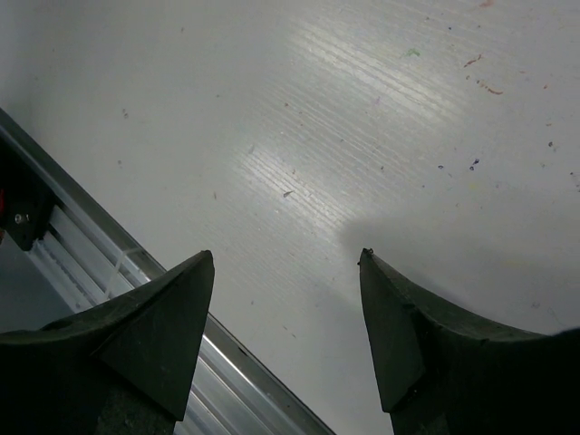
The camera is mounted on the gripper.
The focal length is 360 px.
**Question:** Depth reading at point x=4, y=225?
**Answer:** 35.8 cm

**Question:** Which object, point x=472, y=227 or point x=309, y=183, has more distance to the camera?
**Answer:** Point x=309, y=183

**Question:** From the camera, how far is point x=15, y=86?
**Answer:** 36.1 cm

